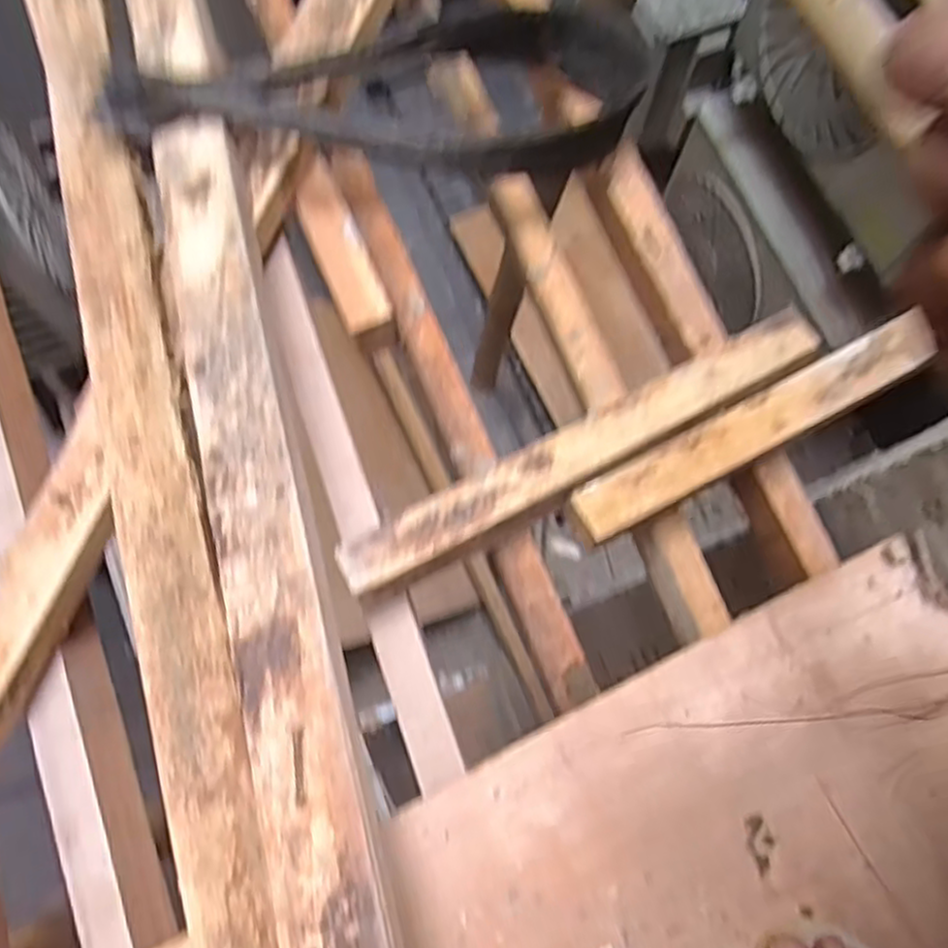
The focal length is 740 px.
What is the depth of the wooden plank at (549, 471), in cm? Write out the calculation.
Opposite edges: (345, 582), (814, 329)
Physical span ~ 36.8 cm
Span in the image = sqrt((814 - 345)**2 + (582 - 329)**2) = 533 px
Depth = focal length * physical span / span in the image = 740 * 36.8 / 533 = 51.1 cm
